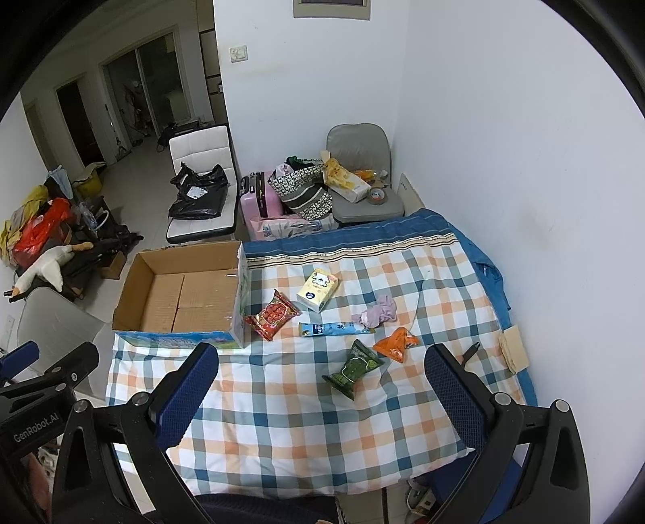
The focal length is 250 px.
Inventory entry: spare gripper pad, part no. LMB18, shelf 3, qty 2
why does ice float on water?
Water expands as it freezes, so ice is less dense than liquid water.

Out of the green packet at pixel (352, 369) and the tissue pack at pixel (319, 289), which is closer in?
green packet

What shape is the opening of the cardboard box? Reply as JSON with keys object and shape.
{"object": "cardboard box opening", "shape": "rectangular"}

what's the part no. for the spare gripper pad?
LMB18

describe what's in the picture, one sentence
Two black gripper arms with blue pads reach over a checkered cloth holding an empty cardboard box and several small packets, with chairs and bags behind it in a white-walled room.

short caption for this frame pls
Gripper view over a checkered table

